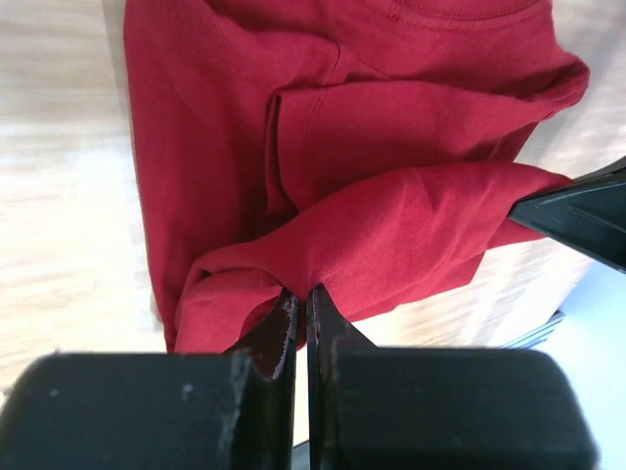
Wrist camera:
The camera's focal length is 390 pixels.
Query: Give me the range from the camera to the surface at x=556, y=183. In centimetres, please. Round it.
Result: Estimated at 26 centimetres.
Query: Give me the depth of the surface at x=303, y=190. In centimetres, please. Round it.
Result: About 21 centimetres.
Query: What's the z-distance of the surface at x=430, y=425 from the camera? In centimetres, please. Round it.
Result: I'd say 3 centimetres.
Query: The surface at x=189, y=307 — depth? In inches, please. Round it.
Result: About 8 inches from the camera.
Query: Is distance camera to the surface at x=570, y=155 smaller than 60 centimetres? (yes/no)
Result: Yes
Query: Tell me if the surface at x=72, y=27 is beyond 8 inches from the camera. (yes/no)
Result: No
